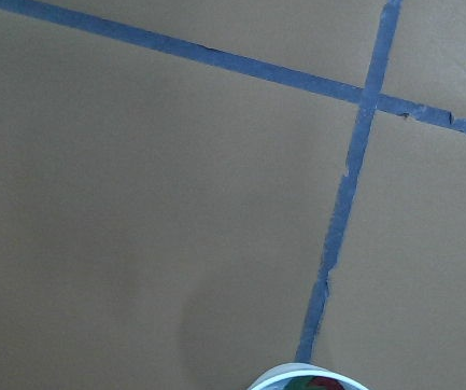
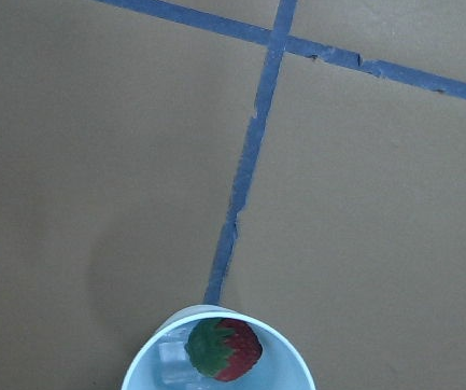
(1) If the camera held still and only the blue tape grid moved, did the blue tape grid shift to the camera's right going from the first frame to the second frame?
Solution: No.
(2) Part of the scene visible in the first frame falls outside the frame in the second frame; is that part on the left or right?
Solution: Left.
